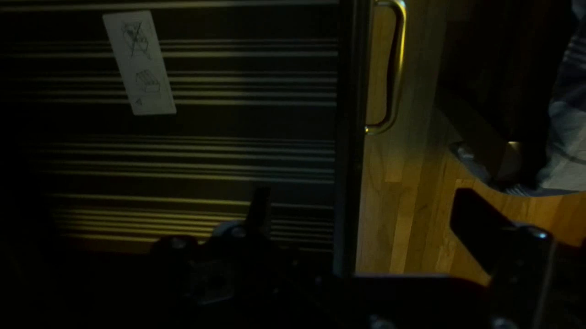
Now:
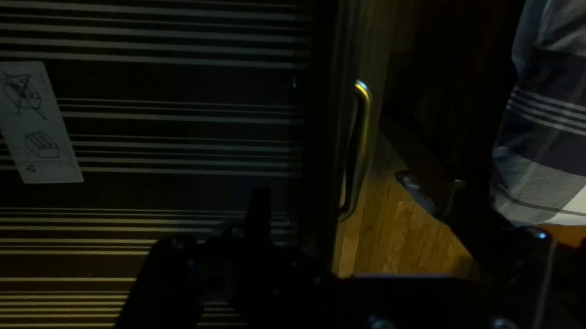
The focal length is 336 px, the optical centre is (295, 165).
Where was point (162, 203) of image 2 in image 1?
[233, 130]
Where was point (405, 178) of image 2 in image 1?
[460, 149]
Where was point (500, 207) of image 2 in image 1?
[555, 167]
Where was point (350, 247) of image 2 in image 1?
[404, 226]
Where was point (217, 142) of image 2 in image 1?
[278, 74]
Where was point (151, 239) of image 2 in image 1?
[225, 163]
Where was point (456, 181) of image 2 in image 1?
[509, 143]
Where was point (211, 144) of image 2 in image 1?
[272, 77]
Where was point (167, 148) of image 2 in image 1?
[238, 81]
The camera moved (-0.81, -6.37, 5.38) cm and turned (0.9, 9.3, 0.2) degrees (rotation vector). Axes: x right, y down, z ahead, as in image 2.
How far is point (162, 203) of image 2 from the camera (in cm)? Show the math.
Same point in image 1: (233, 130)
Lens distortion: small
Without the rotation = (233, 130) rotated by (-0.9, -9.3, -0.2) degrees = (174, 134)
Parallax in y = 134 − 203 = -69 px
Pixels from centre = 134 − 165 = -31 px
Depth = (focal length × move down − pixels from centre × move ahead) / parallax = (336 × (-6.37) − (-31) × 5.38) / (-69) = (-2140.32 − (-166.78)) / (-69) = -1973.54 / (-69) = 28.6 cm
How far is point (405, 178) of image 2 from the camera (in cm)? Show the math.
Same point in image 1: (460, 149)
Lens distortion: small
Without the rotation = (460, 149) rotated by (-0.9, -9.3, -0.2) degrees = (397, 155)
Parallax in y = 155 − 178 = -23 px
Pixels from centre = 155 − 165 = -10 px
Depth = (focal length × move down − pixels from centre × move ahead) / parallax = (336 × (-6.37) − (-10) × 5.38) / (-23) = (-2140.32 − (-53.8)) / (-23) = -2086.52 / (-23) = 90.7 cm
